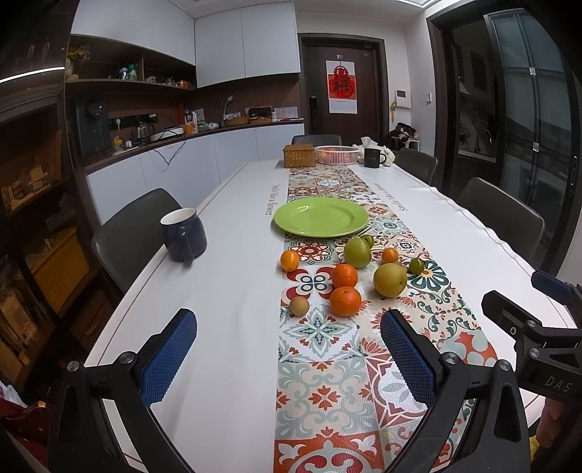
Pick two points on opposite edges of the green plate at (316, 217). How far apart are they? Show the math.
Real size ≈ 21.8 cm
Edge pixels: (273, 217), (367, 217)
Size in the image = 367 - 273 = 94 px
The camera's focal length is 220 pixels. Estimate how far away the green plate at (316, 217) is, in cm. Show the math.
Distance = focal length * real size / size in the image = 220 * 21.8 / 94 = 51.0 cm
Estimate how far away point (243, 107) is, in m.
2.012
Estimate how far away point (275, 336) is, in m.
0.264
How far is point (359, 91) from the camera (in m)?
2.034
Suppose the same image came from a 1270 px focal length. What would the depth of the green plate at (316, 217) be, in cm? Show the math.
Distance = focal length * real size / size in the image = 1270 * 21.8 / 94 = 294.5 cm
